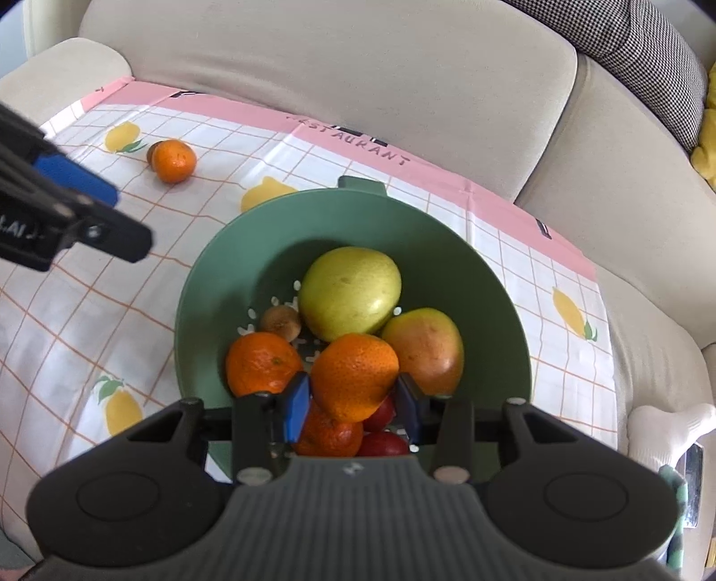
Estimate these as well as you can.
1. The held fruit at column 262, row 362 vs the green bowl at column 488, row 286: is the first one nearer the camera? Reply YES or NO.
YES
2. The spot at pixel column 432, row 277 vs the spot at pixel column 577, row 268: is the first one nearer the camera? Reply YES or NO.
YES
3. The beige sofa at column 358, row 90 vs the checked cloth at column 90, row 286: is the first one nearer the camera? Reply YES or NO.
NO
4. The spot at pixel column 385, row 14 vs the spot at pixel column 453, row 509: is the first one nearer the camera? Reply YES or NO.
NO
5. the depth at the spot at pixel column 510, row 195?
about 474 mm
6. I want to know how far the held fruit at column 262, row 362 is from the beige sofa at column 358, row 90.
about 419 mm
7. please estimate depth for the spot at pixel column 556, row 143
about 405 mm
